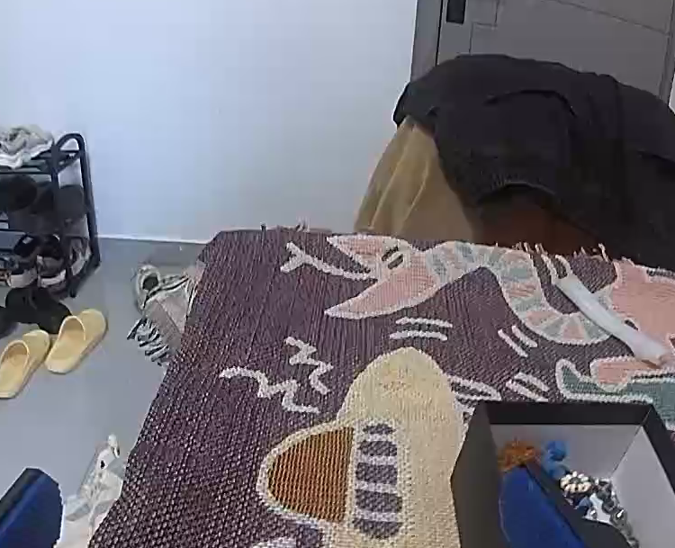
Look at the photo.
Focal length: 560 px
- Estimate the distance between the camera and the box at pixel (481, 503). Reply in plain English.
- Estimated at 0.226 metres.
- What depth does the camera see the spot at pixel (301, 543) at? Reply in plain English.
- I'd estimate 0.236 metres.
- How much distance separates the camera from the spot at pixel (232, 169)? Reply in plain English.
- Looks like 1.750 metres.
